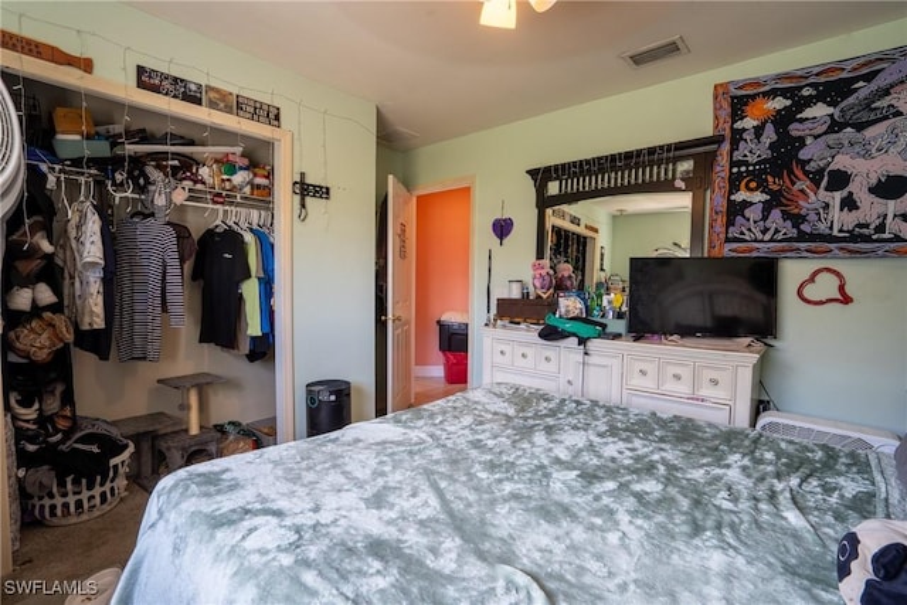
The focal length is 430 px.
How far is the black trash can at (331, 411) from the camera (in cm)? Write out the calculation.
Edges: (328, 379), (328, 432)
Physical size ≈ 34.5 cm
Size in pixels = 432 - 379 = 53 px
Distance from the camera = focal length × physical size / size in pixels = 430 × 34.5 / 53 = 279.9 cm
